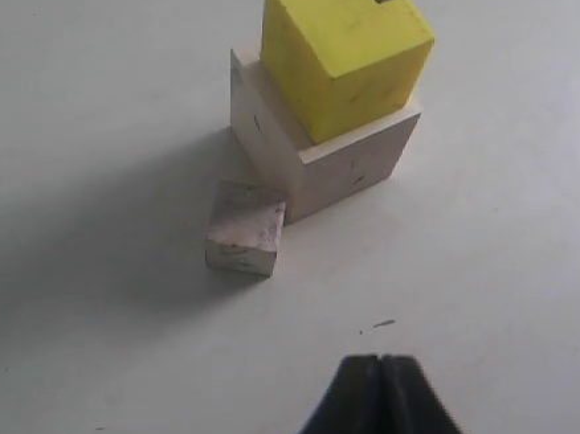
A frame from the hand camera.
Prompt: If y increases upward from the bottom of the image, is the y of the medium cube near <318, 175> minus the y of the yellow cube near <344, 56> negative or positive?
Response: negative

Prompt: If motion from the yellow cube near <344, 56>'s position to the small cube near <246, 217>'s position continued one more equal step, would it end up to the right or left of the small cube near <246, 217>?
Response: left

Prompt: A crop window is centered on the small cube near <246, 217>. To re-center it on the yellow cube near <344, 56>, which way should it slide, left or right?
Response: right

